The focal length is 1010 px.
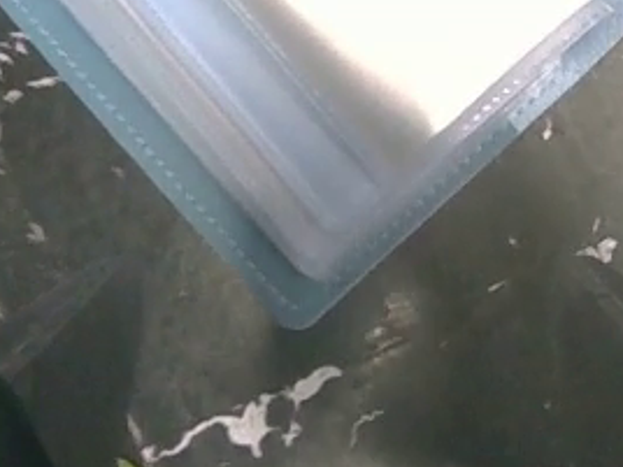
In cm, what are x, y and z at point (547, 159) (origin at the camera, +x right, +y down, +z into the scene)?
(4.4, -1.4, 18.7)

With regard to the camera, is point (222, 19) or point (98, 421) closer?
point (98, 421)

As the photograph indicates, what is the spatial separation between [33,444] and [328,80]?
8.6 centimetres

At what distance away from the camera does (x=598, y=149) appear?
0.184 metres

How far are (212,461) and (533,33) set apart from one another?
0.353ft

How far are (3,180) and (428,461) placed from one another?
105 millimetres

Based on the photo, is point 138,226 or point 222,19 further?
point 138,226

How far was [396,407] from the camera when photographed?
19.8cm

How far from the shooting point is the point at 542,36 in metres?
0.157

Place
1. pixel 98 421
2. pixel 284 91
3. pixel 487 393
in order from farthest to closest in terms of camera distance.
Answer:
pixel 487 393
pixel 284 91
pixel 98 421

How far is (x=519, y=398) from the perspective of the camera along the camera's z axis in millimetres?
193

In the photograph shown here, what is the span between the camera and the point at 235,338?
204 mm

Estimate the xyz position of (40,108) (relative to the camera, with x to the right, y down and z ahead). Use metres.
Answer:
(-0.056, -0.026, 0.209)

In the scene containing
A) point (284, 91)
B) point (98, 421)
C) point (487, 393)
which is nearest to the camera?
point (98, 421)

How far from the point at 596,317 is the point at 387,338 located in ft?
0.268

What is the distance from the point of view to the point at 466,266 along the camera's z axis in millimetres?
192

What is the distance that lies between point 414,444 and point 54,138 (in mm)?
95

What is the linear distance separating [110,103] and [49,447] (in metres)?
0.100

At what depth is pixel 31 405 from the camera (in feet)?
0.331

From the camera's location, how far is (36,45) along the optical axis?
19.7 centimetres

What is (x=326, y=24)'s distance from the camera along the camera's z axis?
16.7cm

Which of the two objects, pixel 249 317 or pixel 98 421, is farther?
pixel 249 317

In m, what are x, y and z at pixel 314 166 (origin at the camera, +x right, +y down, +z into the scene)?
(0.001, -0.012, 0.173)
